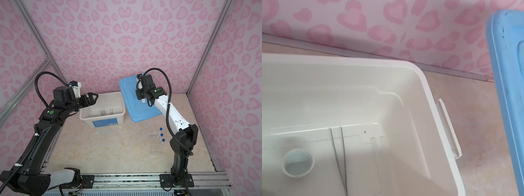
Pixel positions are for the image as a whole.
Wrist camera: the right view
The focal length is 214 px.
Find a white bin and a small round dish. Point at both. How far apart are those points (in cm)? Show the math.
White bin: at (276, 58), depth ≈ 25.8 cm
Small round dish: at (298, 162), depth ≈ 35.2 cm
Offset in the image plane ≈ 14.2 cm
Depth offset = 35.2 − 25.8 = 9.4 cm
Total distance = √(offset in the image plane² + depth offset²) = √(14.2² + 9.4²) = 17.0 cm
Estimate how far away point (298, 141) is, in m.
0.384
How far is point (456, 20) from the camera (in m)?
0.547
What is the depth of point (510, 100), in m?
0.277
